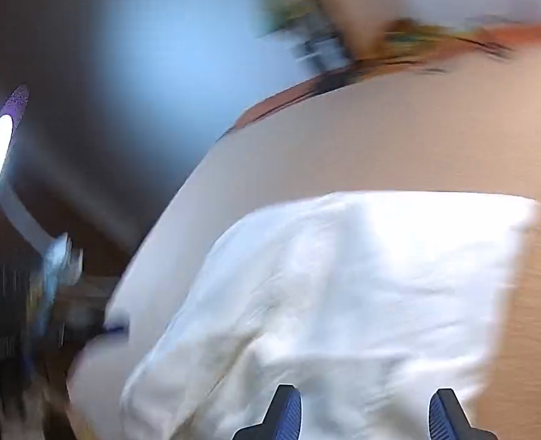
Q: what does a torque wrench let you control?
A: how tightly a bolt is turned
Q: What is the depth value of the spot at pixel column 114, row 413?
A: 348 millimetres.
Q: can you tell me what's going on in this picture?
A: A blurry, tilted view from a gripper camera shows a crumpled piece of fabric lying on a table, with the dark tips of the gripper at the bottom edge.
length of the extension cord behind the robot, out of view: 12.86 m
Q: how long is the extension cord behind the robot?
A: The extension cord is 12.86 m long.
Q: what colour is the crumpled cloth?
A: The cloth is white.
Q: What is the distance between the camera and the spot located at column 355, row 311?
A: 185 millimetres.
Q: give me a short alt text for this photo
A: blurry wrist-camera view of cloth on a table
